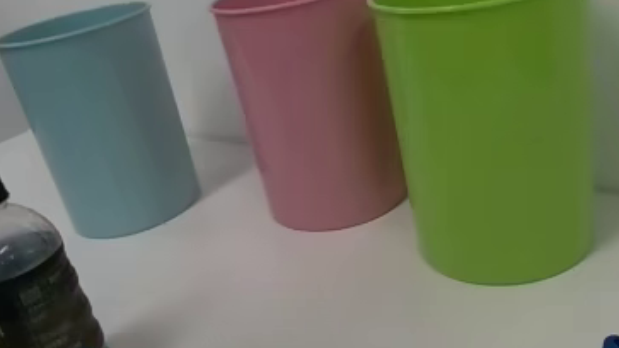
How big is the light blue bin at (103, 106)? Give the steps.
True span ≈ 26.0 cm
Opposite edges: (69, 13), (131, 232)
Span in the image = √((131 - 69)² + (232 - 13)²) = 228 px
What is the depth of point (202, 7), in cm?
84.1
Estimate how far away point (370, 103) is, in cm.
61.6
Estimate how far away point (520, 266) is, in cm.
51.7
